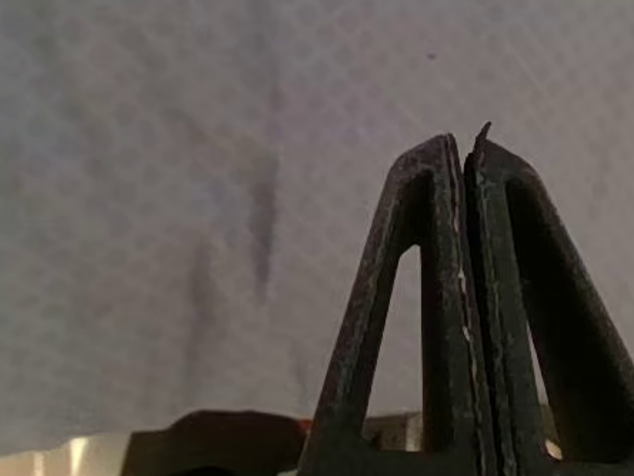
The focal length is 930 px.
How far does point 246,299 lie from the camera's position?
262 millimetres

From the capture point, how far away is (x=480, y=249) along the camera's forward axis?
0.340 ft

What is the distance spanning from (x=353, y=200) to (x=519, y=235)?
0.154 meters

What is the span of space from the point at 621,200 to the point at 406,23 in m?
0.115

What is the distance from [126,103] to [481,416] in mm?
153

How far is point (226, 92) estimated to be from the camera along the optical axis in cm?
23.1

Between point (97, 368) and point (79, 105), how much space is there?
0.252ft

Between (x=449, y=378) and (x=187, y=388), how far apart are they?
19.7 cm

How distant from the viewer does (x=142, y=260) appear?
0.782 ft

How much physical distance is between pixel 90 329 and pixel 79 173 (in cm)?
4.5

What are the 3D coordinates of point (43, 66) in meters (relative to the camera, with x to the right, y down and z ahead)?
(-0.060, -0.038, 0.207)

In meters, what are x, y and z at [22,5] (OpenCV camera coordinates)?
(-0.063, -0.050, 0.201)

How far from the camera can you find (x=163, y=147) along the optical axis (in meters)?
0.228

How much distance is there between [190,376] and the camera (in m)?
0.274

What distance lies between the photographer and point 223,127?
9.21 inches

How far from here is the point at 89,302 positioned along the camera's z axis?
0.237 meters

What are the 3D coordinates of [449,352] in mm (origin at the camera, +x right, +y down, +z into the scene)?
(13, 11, 93)

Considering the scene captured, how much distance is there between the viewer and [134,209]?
0.230 metres
